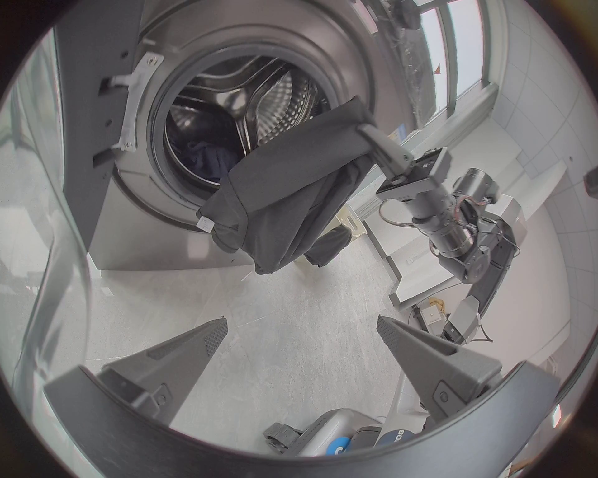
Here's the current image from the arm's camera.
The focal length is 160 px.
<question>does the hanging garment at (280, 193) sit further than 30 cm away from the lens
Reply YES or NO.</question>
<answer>NO</answer>
